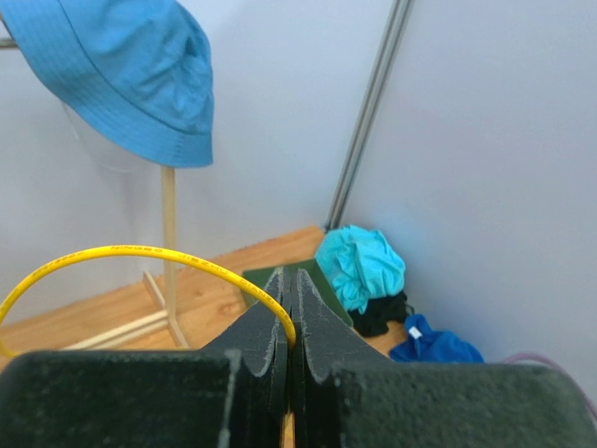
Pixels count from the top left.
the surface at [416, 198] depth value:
921 millimeters
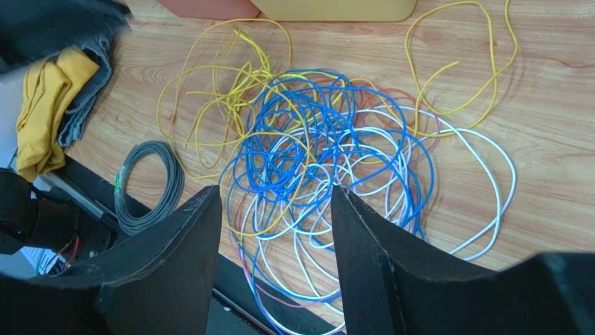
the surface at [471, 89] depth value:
317 millimeters
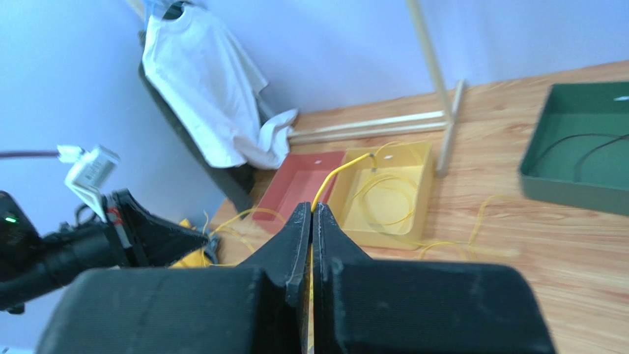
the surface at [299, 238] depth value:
101 millimeters
